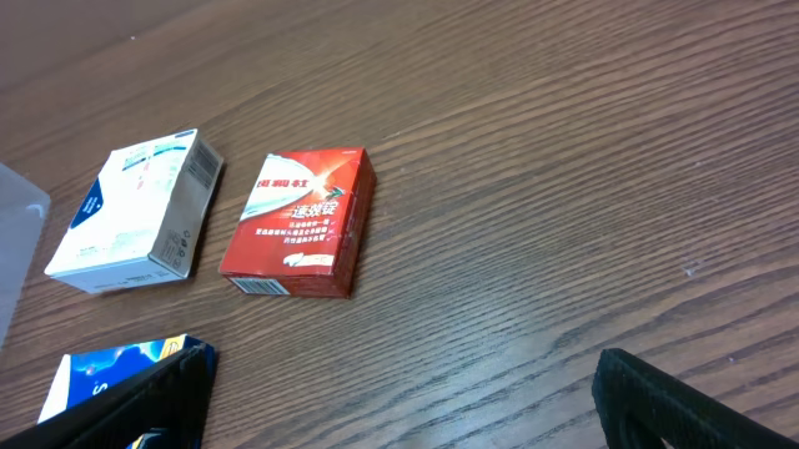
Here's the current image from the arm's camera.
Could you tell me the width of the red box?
about 74 millimeters
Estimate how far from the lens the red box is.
about 218 millimeters
